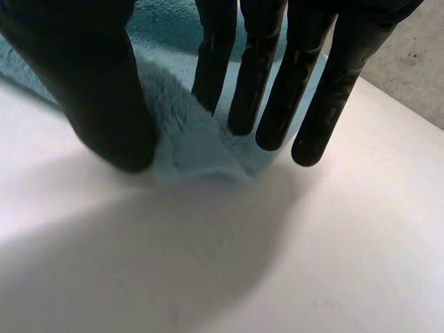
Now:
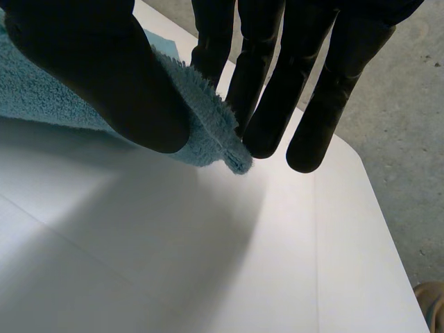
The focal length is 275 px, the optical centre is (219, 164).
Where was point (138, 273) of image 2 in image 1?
out of view
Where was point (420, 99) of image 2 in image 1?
out of view
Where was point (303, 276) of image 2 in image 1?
out of view
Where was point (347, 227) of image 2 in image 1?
out of view
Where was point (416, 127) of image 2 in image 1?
out of view
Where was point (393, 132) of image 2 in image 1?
out of view
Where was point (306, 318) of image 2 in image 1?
out of view
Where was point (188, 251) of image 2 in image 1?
out of view
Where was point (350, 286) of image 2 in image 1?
out of view
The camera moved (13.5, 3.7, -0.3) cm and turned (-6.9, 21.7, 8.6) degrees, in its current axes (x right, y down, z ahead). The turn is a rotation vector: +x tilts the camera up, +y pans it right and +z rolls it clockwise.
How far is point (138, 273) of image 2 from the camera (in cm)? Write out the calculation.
Same point in image 1: out of view, so can't triangulate
Depth ≈ 13.7 cm
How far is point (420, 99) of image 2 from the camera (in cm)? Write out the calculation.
Same point in image 1: out of view, so can't triangulate
Depth ≈ 53.8 cm
